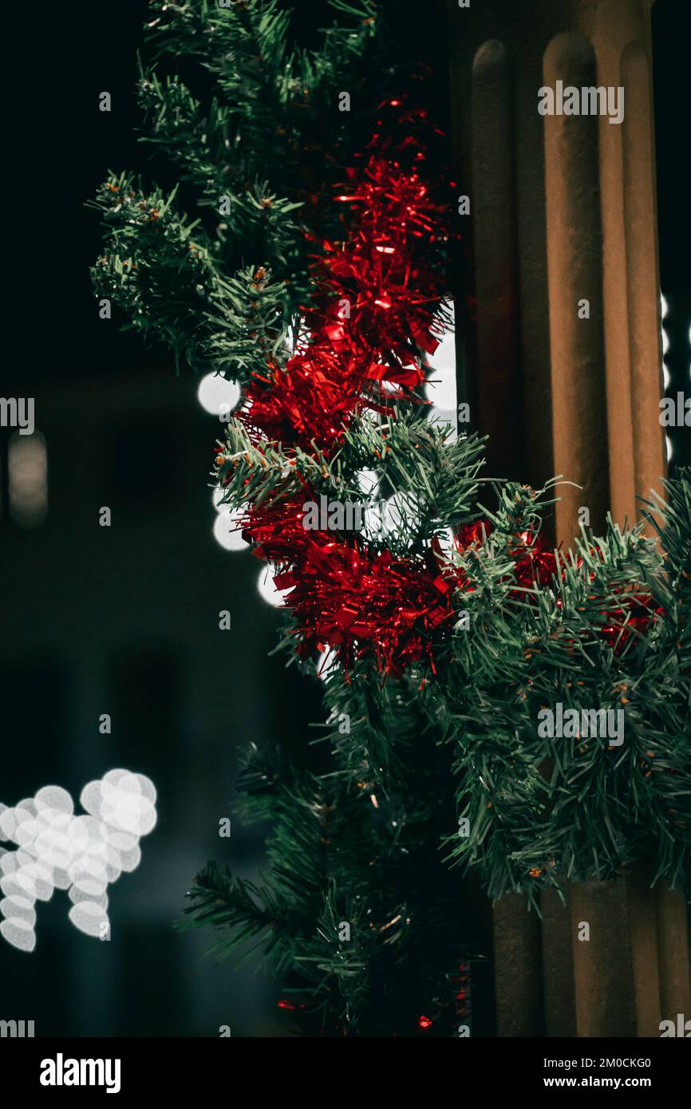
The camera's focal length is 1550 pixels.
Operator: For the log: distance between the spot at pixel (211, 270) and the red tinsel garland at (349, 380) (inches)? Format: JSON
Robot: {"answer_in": 5.9}
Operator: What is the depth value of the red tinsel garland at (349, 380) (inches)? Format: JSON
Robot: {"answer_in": 42.5}
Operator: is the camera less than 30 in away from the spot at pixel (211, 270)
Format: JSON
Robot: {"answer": false}
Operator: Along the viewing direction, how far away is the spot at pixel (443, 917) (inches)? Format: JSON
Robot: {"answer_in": 45.7}
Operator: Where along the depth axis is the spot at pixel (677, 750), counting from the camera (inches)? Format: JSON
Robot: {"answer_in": 39.2}
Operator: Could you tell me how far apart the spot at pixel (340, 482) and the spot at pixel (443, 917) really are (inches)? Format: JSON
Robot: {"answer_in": 13.9}
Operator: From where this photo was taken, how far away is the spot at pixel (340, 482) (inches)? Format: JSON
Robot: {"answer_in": 40.6}
